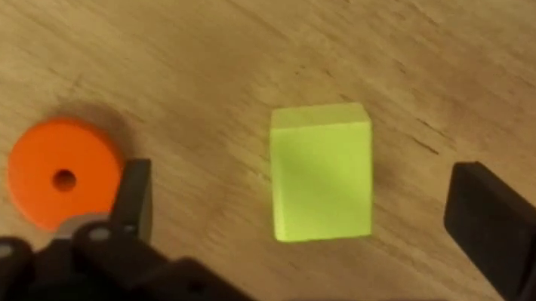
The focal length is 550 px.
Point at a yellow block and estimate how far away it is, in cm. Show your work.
Pixel: (321, 179)
Endpoints: (270, 175), (371, 169)
Size in pixels = sqrt((371 - 270)^2 + (175 - 169)^2) = 101 px
Physical size ≈ 2.8 cm
Depth = focal length * physical size / size in pixels = 550 * 2.8 / 101 = 15.2 cm
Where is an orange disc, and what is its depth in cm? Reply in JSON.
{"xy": [63, 162], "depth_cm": 17.2}
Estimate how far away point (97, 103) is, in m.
0.179
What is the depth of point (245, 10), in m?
0.174
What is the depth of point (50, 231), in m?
0.178
